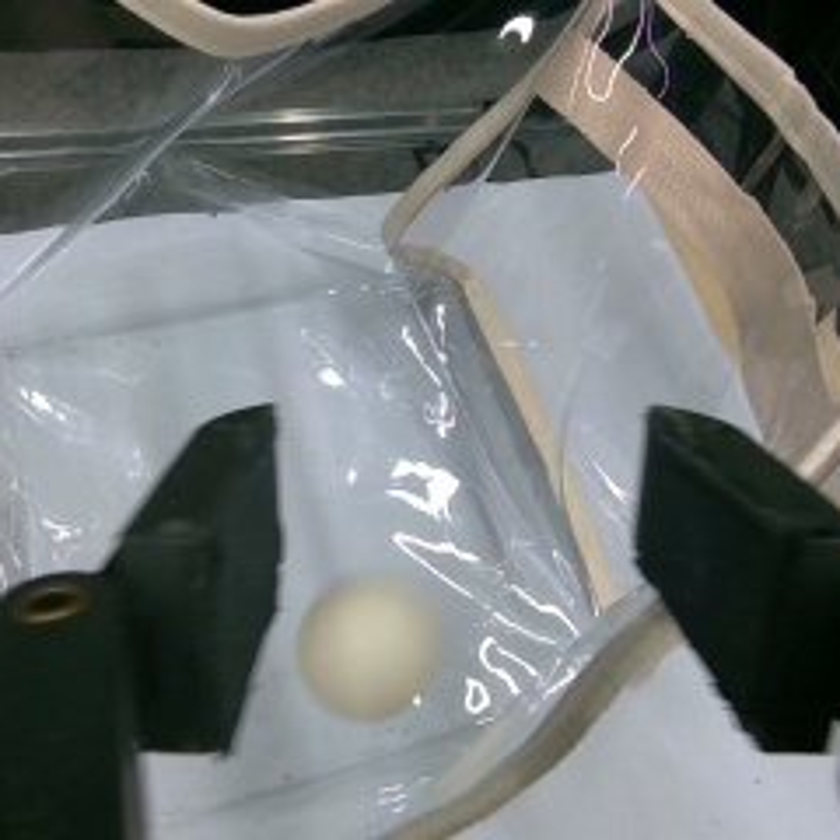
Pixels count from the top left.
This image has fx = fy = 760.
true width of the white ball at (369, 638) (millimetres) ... 55
